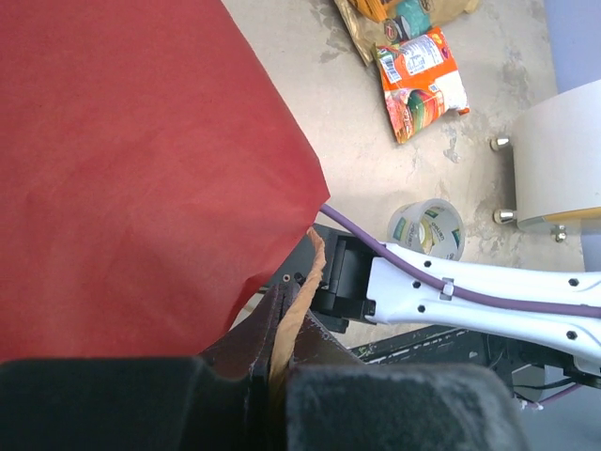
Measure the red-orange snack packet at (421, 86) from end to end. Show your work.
True size ≈ 11.6 cm
Edge pixels: (407, 42), (432, 120)
Size in the image = √((432 − 407)² + (120 − 42)²) = 82 px
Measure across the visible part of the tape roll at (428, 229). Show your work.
True size ≈ 9.9 cm
Edge pixels: (392, 215), (463, 235)
Size in the image = √((463 − 392)² + (235 − 215)²) = 74 px
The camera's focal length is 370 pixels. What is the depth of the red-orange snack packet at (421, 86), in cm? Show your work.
Distance from the camera = focal length × true size ÷ size in the image = 370 × 11.6 ÷ 82 = 52.3 cm
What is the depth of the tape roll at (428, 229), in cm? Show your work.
Distance from the camera = focal length × true size ÷ size in the image = 370 × 9.9 ÷ 74 = 49.5 cm
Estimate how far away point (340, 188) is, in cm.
46.2
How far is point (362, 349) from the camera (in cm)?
45.3
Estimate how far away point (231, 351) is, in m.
0.080
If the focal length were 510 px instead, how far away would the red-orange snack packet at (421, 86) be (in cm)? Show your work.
Distance from the camera = focal length × true size ÷ size in the image = 510 × 11.6 ÷ 82 = 72.1 cm
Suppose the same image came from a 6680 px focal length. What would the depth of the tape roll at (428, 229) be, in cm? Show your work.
Distance from the camera = focal length × true size ÷ size in the image = 6680 × 9.9 ÷ 74 = 893.7 cm
